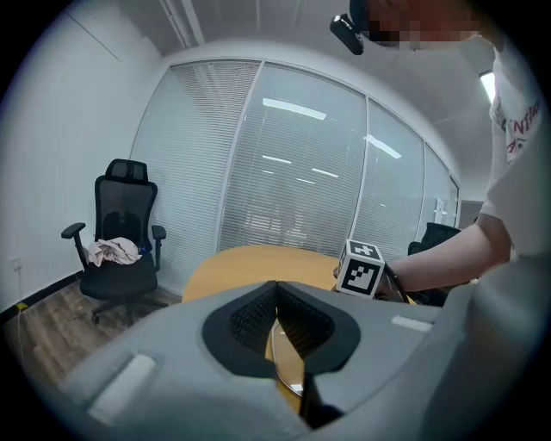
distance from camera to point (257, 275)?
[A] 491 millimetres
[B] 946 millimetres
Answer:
[A] 491 millimetres
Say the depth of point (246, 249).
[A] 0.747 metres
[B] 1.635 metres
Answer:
[A] 0.747 metres
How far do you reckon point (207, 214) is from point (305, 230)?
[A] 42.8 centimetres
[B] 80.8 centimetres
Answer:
[B] 80.8 centimetres
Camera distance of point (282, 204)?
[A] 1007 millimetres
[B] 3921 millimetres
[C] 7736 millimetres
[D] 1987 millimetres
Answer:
[A] 1007 millimetres
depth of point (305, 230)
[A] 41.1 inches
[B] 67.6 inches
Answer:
[A] 41.1 inches
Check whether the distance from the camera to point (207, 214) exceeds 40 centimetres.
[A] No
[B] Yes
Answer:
[B] Yes
